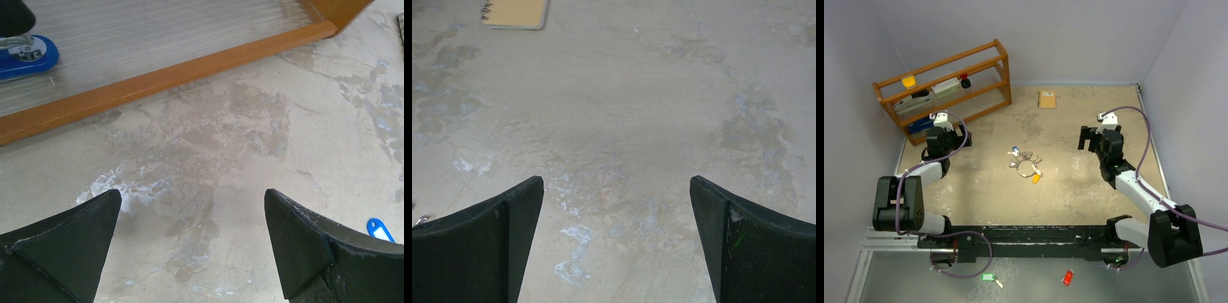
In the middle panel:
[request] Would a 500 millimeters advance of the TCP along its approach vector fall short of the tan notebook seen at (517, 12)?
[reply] no
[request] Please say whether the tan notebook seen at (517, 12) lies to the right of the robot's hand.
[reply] no
